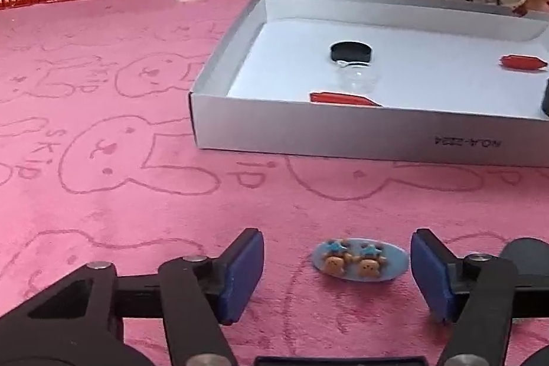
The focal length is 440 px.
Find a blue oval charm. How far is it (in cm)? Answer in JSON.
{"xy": [359, 260], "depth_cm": 16.7}
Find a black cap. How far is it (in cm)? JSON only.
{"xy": [351, 51], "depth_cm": 34.9}
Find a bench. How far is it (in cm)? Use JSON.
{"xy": [107, 208], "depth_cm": 19.6}
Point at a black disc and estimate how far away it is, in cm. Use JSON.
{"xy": [531, 254], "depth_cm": 17.6}
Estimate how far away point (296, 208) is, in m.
0.208
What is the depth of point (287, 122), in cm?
22.9
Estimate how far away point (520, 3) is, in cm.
48.8
